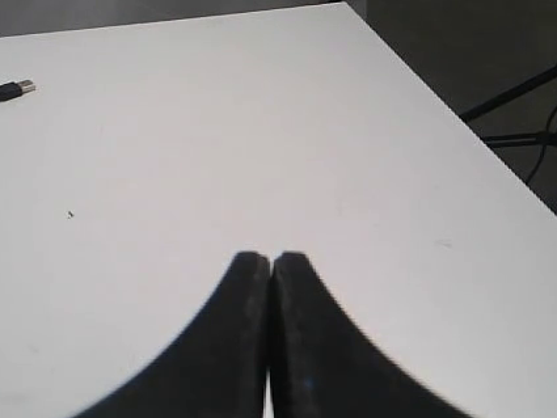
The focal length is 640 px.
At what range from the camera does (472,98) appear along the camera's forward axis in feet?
6.752

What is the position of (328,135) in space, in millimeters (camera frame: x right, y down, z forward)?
(38, -55, 484)

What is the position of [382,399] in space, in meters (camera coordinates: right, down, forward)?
(0.011, 0.020, 0.070)

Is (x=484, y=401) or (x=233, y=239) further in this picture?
(x=233, y=239)

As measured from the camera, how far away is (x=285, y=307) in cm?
9.5

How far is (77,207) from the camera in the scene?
415mm

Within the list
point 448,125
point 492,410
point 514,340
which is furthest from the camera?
point 448,125

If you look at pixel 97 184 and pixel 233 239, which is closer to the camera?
pixel 233 239

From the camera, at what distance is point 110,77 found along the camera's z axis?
0.555 metres

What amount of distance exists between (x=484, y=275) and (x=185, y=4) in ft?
2.762

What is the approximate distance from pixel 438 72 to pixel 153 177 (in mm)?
1929

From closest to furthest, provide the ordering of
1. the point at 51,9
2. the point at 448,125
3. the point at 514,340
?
the point at 514,340
the point at 448,125
the point at 51,9

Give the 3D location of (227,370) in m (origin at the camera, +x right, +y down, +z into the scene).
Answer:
(-0.006, 0.018, 0.076)

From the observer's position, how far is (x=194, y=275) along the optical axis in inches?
14.52

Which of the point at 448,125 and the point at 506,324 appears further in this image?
the point at 448,125

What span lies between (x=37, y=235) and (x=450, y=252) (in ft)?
0.813

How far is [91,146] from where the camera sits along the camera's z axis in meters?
0.470

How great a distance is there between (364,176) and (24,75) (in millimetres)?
319

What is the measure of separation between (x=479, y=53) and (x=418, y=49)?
21.3 cm

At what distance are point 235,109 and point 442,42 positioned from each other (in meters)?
2.070

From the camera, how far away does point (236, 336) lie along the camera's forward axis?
8.5 centimetres

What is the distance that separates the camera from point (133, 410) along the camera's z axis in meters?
0.065

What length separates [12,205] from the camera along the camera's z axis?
41.7cm
